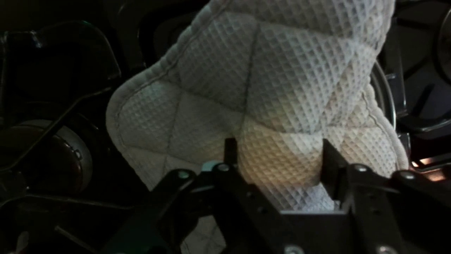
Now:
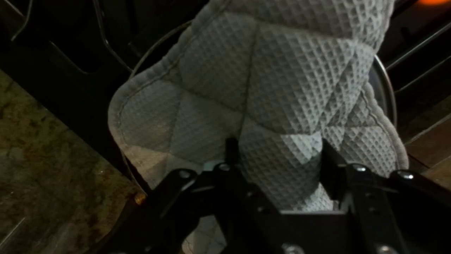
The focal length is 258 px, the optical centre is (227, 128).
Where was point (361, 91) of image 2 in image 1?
moved
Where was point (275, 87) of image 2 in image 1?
moved
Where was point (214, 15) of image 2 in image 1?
moved
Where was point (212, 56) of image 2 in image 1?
moved
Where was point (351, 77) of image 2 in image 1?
moved
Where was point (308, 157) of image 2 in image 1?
moved
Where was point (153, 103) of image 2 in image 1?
moved
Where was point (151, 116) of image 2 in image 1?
moved
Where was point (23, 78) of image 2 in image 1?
out of view
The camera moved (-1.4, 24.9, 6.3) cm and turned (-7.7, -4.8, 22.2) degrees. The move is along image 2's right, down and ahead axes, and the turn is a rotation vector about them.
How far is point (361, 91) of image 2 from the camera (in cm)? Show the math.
Match in image 1: it moved, so can't triangulate
Depth ≈ 15.3 cm
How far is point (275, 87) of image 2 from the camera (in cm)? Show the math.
Match in image 1: it moved, so can't triangulate
Depth ≈ 13.5 cm
